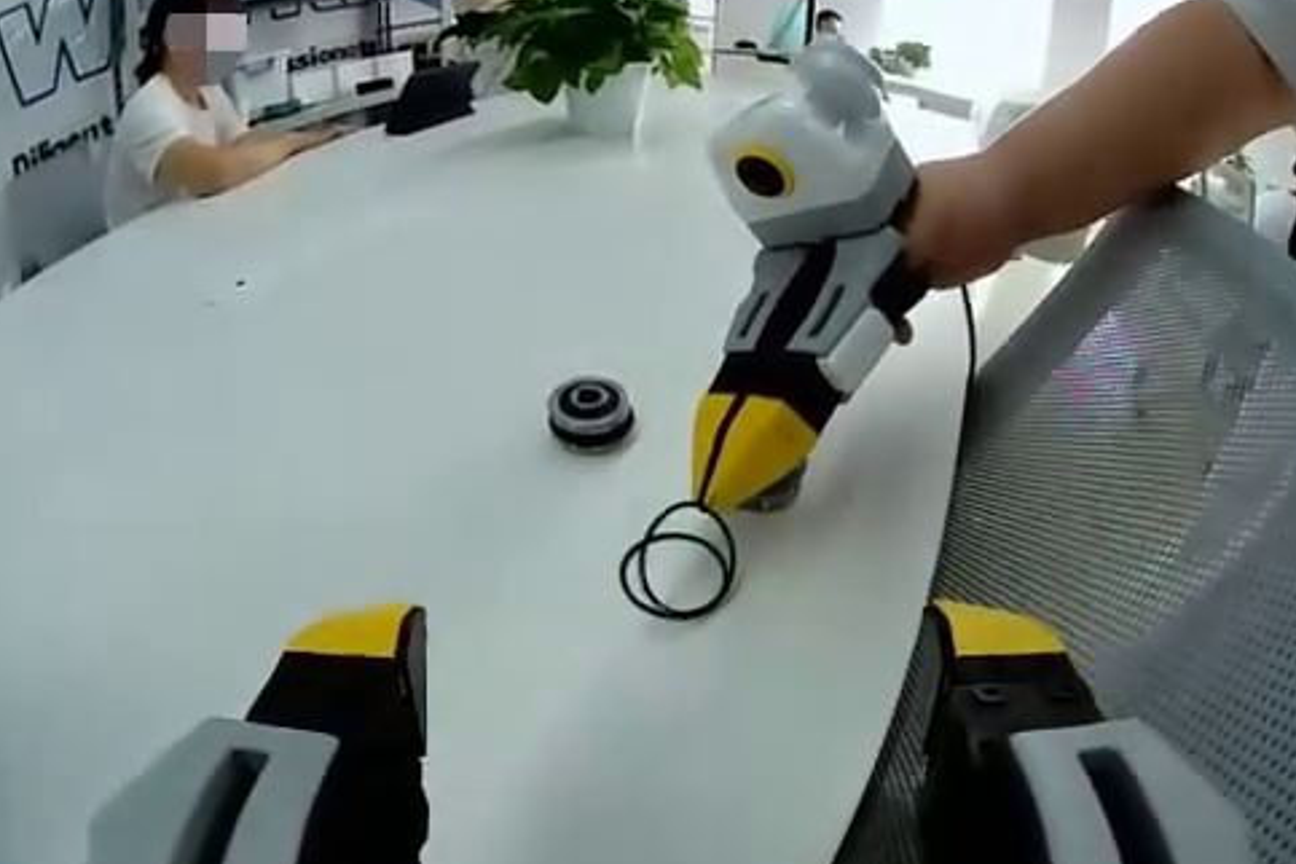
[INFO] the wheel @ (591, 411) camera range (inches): 10.8
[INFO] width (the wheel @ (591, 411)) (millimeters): 43
